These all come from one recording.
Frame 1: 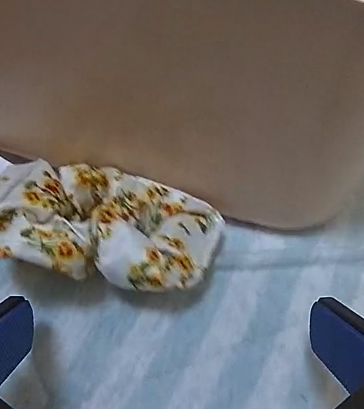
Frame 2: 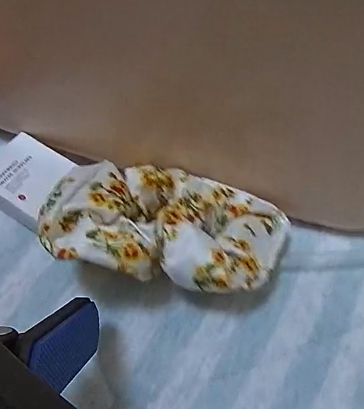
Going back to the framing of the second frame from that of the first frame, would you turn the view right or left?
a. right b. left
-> b
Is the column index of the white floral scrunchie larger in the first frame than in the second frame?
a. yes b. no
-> b
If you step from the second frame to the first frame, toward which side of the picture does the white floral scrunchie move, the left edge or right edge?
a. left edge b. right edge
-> a
